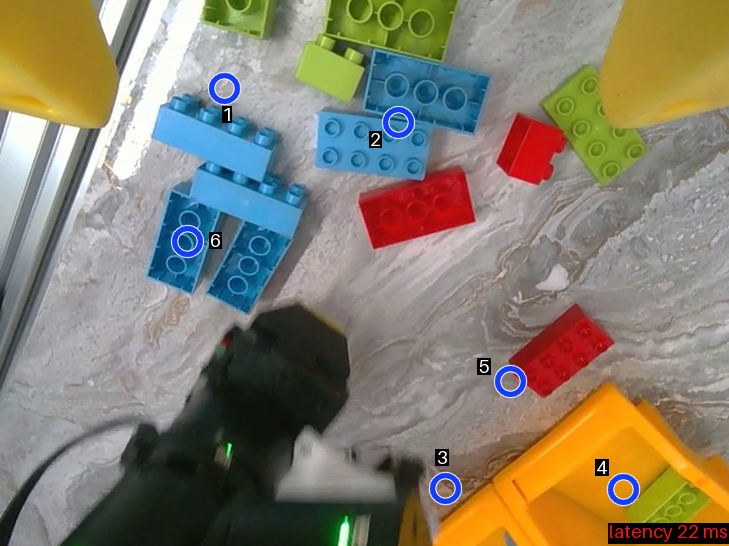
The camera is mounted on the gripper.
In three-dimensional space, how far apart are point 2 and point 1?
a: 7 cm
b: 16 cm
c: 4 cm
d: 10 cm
d

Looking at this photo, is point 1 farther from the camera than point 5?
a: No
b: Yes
a

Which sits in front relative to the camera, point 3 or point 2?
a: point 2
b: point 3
a

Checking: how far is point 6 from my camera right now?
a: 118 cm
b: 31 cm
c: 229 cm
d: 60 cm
b

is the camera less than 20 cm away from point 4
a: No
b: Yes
a

